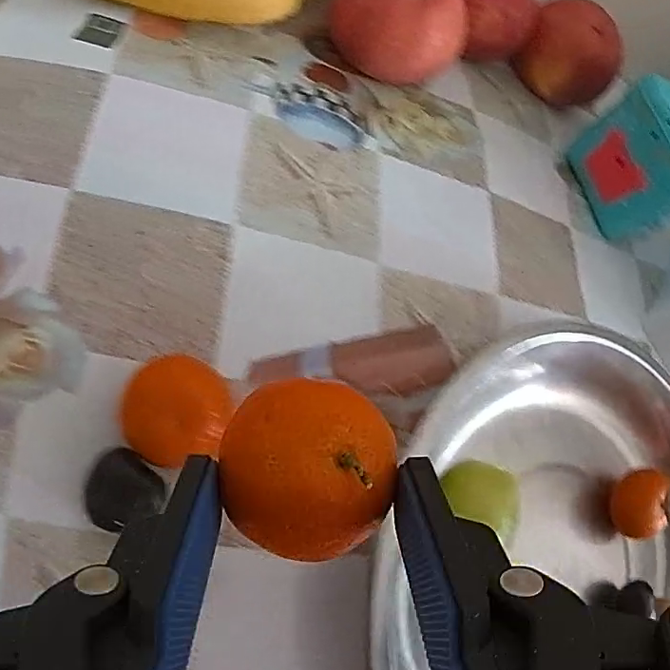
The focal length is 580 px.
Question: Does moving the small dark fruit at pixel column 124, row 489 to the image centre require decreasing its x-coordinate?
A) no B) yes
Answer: A)

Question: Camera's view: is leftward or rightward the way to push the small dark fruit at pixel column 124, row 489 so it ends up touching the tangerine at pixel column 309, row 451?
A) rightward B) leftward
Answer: A)

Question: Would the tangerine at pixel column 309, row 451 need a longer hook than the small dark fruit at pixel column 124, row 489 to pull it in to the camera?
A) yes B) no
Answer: B)

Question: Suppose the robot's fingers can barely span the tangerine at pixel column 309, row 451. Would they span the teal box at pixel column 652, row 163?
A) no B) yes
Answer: A)

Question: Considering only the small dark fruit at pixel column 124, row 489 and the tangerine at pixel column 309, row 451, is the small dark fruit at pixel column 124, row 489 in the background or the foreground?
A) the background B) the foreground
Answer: A)

